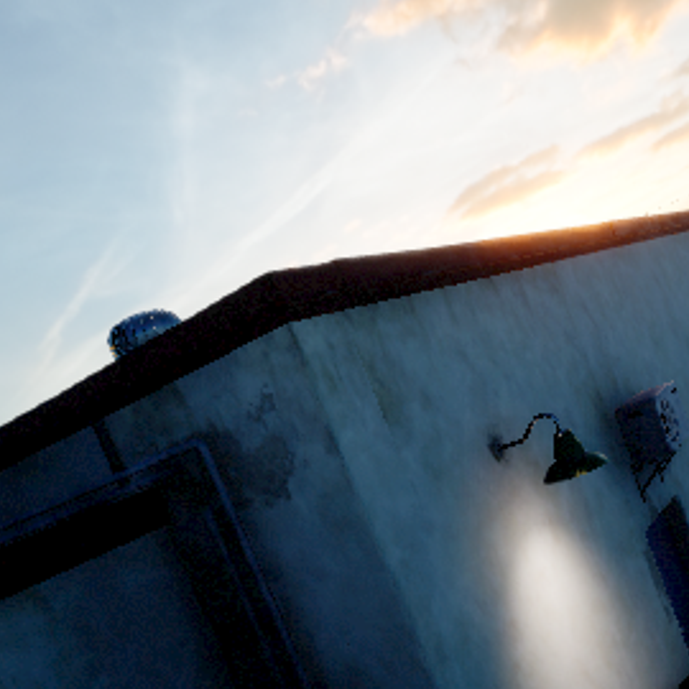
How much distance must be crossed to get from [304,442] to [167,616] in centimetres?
159

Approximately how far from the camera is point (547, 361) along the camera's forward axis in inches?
266

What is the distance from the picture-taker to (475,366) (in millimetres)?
5841

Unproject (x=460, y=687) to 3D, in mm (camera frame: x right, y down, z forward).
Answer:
(675, 2006, 4459)

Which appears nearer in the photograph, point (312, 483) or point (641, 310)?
point (312, 483)

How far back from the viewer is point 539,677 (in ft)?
16.7

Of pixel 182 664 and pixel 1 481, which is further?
pixel 1 481

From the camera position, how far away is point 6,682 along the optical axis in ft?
13.9

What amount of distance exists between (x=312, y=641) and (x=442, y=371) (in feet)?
6.44

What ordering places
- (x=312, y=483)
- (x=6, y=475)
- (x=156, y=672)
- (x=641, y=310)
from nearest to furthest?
1. (x=312, y=483)
2. (x=156, y=672)
3. (x=6, y=475)
4. (x=641, y=310)

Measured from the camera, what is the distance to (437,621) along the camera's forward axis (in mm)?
4522

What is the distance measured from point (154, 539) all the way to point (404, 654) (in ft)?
6.05

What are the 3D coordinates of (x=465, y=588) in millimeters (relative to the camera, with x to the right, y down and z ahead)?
(752, 1517, 4834)

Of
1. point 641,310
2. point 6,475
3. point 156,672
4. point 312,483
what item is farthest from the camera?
point 641,310

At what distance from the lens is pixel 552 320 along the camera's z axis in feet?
23.3

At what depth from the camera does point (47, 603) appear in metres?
4.59

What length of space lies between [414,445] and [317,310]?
1033mm

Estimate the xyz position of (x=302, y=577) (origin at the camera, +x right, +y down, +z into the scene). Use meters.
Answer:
(-0.25, 1.41, 4.75)

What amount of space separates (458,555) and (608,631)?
6.63 ft

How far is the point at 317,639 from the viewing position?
4.77 metres

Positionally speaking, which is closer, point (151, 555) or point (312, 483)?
point (312, 483)

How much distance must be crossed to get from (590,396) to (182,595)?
399 cm

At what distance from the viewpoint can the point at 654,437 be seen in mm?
7189
